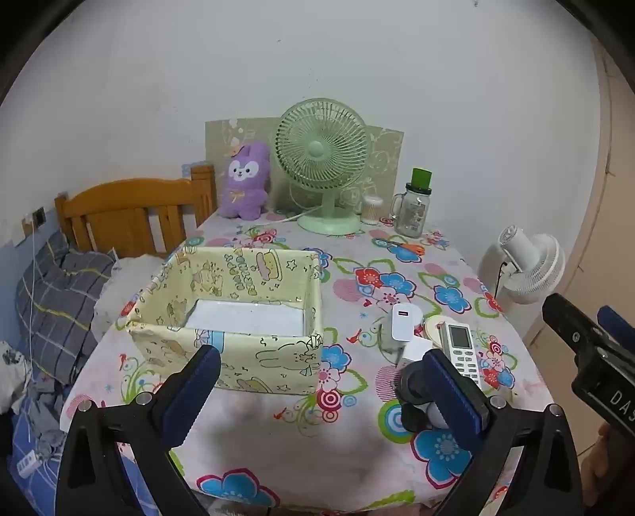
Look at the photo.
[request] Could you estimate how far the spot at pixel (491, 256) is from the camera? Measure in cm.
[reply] 81.7 cm
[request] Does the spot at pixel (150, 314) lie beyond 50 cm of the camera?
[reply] No
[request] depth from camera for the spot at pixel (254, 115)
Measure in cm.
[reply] 57.8 cm
